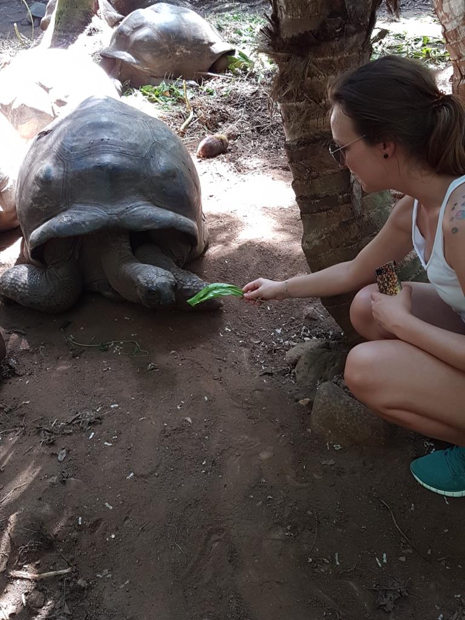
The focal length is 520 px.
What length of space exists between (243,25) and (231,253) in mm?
7035

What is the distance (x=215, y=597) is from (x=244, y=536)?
0.75 ft

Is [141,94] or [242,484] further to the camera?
[141,94]

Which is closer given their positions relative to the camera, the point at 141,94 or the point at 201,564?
the point at 201,564

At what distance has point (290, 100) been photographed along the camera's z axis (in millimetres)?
2205

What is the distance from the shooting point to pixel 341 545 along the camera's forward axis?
1.83 meters

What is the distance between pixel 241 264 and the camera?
3670 millimetres

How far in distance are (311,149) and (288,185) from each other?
251cm

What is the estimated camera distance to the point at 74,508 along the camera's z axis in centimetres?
201

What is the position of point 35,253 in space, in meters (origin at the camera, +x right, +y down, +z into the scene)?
(-1.32, -0.38, 3.45)

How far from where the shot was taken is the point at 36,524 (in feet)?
6.39

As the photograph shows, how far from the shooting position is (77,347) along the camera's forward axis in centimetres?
299

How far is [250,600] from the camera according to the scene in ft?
5.58

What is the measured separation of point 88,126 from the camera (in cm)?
342

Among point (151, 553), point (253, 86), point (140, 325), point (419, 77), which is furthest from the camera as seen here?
point (253, 86)

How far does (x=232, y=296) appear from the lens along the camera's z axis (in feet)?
11.2

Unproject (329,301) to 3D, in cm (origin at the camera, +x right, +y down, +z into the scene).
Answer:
(48, -4, 259)

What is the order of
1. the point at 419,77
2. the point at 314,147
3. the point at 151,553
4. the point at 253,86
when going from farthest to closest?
the point at 253,86 → the point at 314,147 → the point at 151,553 → the point at 419,77

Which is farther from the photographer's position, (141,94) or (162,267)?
(141,94)

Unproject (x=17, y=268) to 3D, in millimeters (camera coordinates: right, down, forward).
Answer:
(-1428, -276, 3438)

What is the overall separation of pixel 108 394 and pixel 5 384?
60 centimetres

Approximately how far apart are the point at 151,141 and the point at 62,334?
1436 mm

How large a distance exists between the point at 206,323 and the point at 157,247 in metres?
0.75
